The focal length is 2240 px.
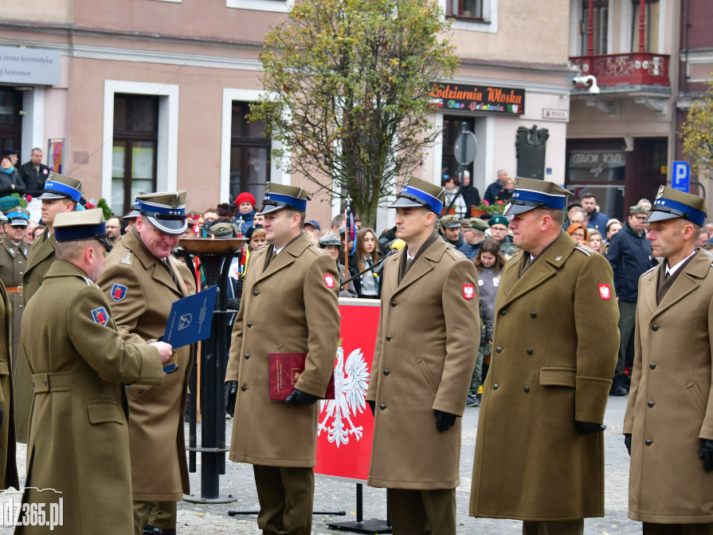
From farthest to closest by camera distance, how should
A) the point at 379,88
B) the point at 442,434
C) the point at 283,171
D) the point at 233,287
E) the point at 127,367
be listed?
1. the point at 283,171
2. the point at 379,88
3. the point at 233,287
4. the point at 442,434
5. the point at 127,367

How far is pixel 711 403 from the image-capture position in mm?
10823

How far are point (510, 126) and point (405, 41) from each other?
15010 millimetres

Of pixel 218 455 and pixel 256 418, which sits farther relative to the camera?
pixel 218 455

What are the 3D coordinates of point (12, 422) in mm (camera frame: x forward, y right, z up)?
(12521, -1925, -869)

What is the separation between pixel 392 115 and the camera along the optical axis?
1506 inches

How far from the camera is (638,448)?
11.3m

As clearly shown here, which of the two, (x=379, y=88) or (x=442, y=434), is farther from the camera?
(x=379, y=88)

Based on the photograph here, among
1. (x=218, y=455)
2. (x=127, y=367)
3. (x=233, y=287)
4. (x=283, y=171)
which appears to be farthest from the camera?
(x=283, y=171)

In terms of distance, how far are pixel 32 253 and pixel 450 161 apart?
3629cm

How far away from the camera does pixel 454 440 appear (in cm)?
1232

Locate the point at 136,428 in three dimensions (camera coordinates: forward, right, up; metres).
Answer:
(12.35, -1.21, -0.89)

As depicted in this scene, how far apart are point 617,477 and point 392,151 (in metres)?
20.9

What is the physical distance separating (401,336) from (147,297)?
1.43 meters

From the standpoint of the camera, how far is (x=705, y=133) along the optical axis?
2205 inches

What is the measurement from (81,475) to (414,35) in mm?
28877

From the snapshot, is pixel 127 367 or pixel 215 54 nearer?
pixel 127 367

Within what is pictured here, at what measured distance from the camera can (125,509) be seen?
34.0ft

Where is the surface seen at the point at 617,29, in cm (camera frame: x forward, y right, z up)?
(6933, 806, 737)

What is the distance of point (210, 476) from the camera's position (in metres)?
16.1

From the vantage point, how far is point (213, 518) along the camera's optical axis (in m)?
15.1

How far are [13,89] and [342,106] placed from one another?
6920 millimetres

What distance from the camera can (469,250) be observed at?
27.5 metres
